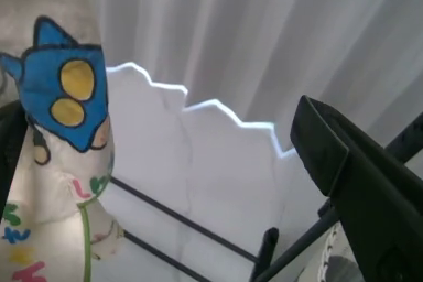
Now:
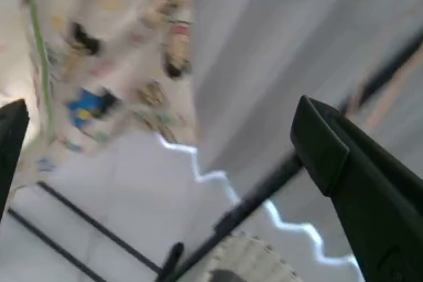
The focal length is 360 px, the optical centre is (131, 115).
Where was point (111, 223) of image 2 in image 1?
[197, 215]
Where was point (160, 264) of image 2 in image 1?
[255, 253]
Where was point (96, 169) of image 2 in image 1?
[172, 162]
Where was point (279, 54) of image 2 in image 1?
[359, 8]
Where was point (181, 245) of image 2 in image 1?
[275, 230]
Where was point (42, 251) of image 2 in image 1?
[133, 253]
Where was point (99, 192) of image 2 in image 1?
[179, 185]
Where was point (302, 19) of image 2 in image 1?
out of view
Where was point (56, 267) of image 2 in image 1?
[150, 267]
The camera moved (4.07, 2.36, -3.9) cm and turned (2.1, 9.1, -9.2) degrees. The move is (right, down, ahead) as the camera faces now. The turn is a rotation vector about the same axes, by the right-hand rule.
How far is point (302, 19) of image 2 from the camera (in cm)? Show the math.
In image 1: out of view, so can't triangulate
Depth by eye: about 100.4 cm
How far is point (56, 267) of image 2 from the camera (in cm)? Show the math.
In image 1: (150, 267)
Lens distortion: small
Without the rotation = (150, 267) rotated by (-2.1, -9.1, 9.2) degrees = (66, 281)
Shift in y = 281 - 267 = 14 px
Pixels from centre = 281 - 115 = 166 px
Depth = (focal length * move down - pixels from centre * move ahead) / shift = (360 * 2.36 - 166 * (-3.9)) / 14 = (849.6 - (-647.4)) / 14 = 1497 / 14 = 106.9 cm
